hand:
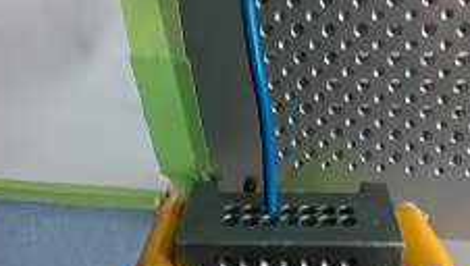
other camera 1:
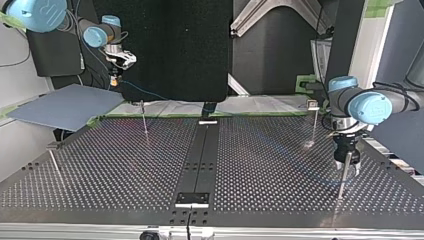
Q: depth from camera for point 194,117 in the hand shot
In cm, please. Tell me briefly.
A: Estimated at 45.5 centimeters.
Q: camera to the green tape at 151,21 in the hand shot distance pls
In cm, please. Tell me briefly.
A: Somewhere near 41.5 centimeters.
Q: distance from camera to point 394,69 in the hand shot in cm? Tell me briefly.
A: Looks like 38.6 centimeters.
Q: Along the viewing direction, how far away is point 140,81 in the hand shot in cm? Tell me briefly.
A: I'd say 44.8 centimeters.
